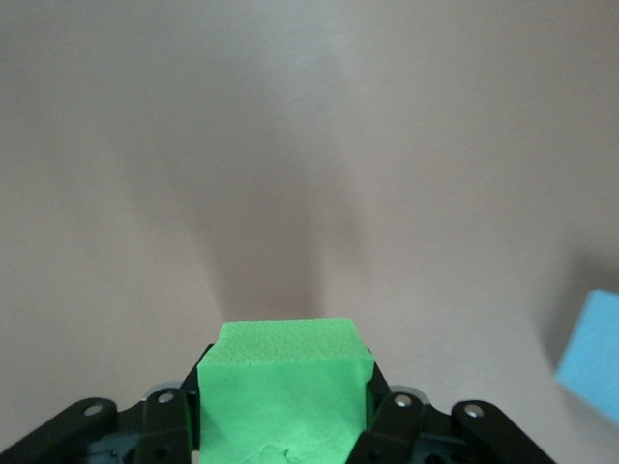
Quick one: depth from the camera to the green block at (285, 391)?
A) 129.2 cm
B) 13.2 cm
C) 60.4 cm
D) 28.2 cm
B
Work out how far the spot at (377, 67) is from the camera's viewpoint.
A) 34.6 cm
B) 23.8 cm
B
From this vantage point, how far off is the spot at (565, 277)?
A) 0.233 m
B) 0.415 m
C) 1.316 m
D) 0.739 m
A
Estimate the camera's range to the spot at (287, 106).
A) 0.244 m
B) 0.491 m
A
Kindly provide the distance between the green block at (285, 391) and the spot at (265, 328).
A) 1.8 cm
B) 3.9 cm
B
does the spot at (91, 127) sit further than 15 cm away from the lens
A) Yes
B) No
A
